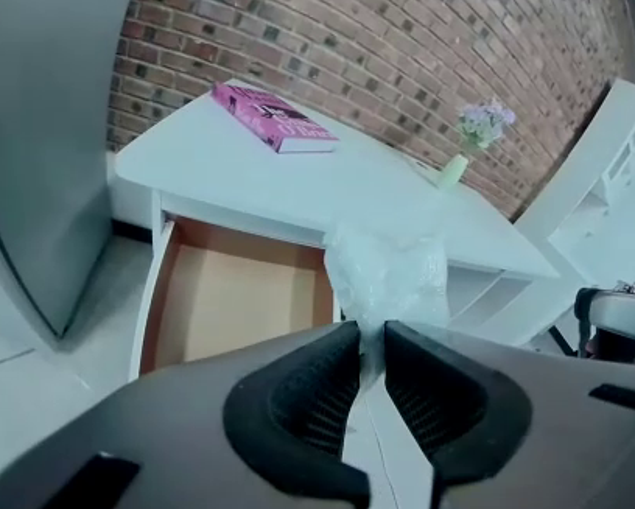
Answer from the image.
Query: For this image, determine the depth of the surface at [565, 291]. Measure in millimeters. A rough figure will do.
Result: About 969 millimeters.
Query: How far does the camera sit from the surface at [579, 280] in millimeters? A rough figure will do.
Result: It's about 893 millimeters away.
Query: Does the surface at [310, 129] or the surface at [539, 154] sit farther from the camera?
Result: The surface at [539, 154] is more distant.
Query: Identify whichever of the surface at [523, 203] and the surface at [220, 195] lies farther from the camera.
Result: That would be the surface at [523, 203].
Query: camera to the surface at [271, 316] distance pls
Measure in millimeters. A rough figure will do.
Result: I'd say 477 millimeters.
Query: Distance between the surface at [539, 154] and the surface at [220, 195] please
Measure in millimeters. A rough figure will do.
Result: My estimate is 1691 millimeters.
